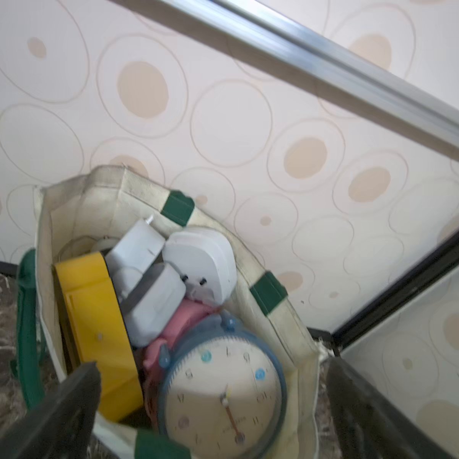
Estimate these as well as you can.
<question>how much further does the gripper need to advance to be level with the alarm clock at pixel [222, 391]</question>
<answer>8.7 cm</answer>
